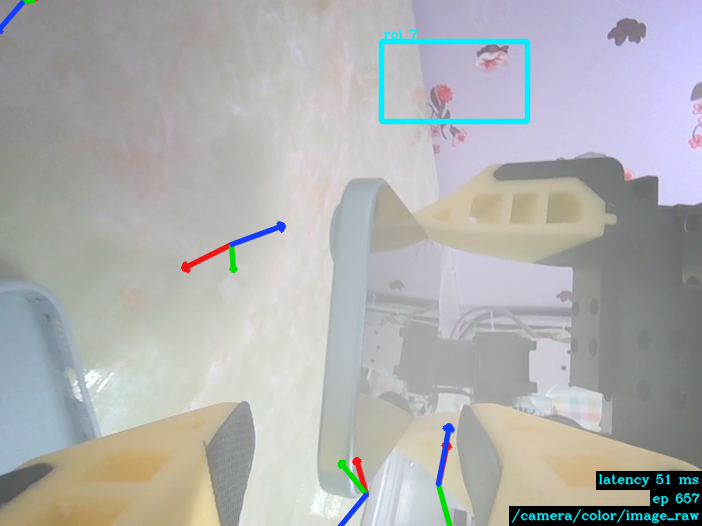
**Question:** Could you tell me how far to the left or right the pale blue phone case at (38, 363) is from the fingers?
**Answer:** Left: 91 mm.

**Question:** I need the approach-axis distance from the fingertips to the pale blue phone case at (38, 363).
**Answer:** 22 mm.

